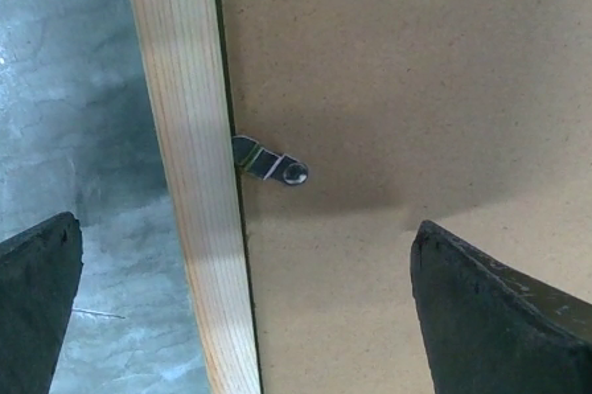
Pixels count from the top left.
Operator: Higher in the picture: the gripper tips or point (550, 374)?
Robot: the gripper tips
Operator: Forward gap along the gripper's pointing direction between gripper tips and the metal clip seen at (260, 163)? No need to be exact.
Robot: about 1 centimeter
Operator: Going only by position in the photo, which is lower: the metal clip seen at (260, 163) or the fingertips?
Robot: the fingertips
